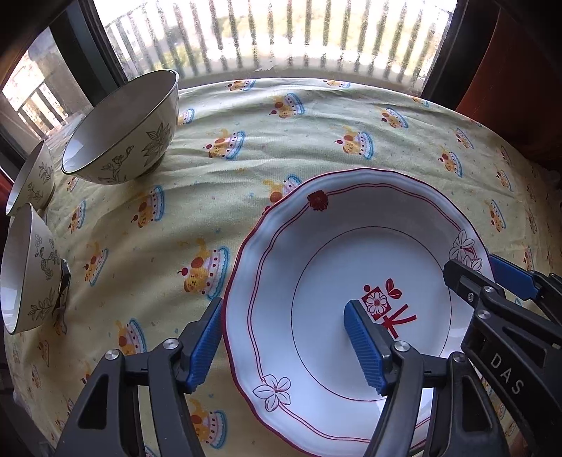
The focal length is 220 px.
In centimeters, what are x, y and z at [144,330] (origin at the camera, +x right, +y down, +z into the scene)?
(-10.0, 6.1, 12.4)

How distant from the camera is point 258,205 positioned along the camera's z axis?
151 millimetres

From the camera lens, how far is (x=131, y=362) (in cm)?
6.2

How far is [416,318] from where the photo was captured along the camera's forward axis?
0.12 metres

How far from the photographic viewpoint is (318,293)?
12.4 centimetres

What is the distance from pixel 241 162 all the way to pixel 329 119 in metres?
0.10

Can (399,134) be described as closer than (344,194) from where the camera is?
No

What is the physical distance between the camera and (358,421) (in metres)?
0.09

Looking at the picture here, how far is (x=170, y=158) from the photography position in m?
0.17

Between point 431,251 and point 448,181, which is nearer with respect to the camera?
point 431,251

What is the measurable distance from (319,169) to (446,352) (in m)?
0.17

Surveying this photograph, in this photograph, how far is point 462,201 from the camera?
153 millimetres

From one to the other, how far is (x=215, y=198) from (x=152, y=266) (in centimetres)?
7.1

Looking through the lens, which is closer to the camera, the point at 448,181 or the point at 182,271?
the point at 182,271

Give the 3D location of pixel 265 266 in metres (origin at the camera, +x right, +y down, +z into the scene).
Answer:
(-0.010, 0.011, 0.113)

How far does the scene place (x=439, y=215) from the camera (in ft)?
0.39

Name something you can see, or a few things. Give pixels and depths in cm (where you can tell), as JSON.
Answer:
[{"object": "yellow cartoon-print tablecloth", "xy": [281, 122], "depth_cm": 18.0}, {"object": "small bowl", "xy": [31, 178]}, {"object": "large bowl", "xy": [127, 129]}]

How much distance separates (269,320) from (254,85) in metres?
0.25
